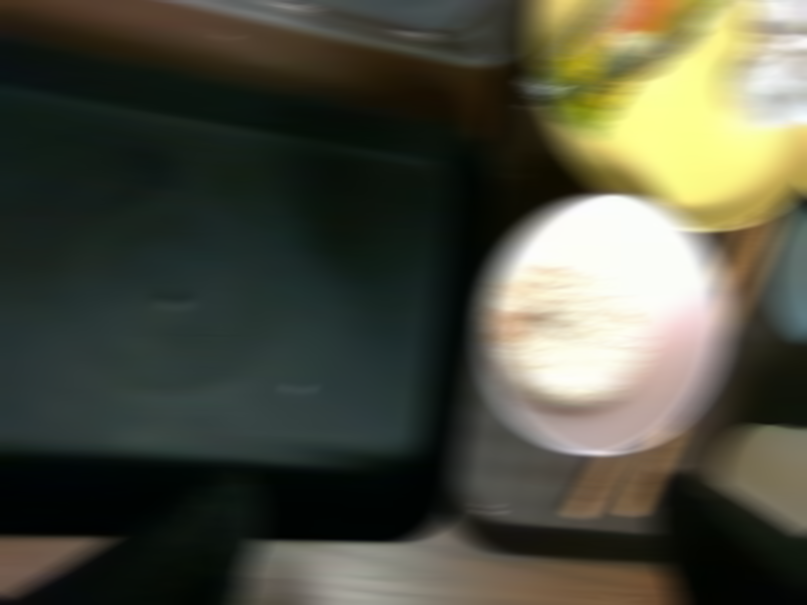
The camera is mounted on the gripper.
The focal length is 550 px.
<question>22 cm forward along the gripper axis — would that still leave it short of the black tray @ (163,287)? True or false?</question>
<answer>false</answer>
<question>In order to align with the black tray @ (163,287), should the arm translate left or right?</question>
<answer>left</answer>
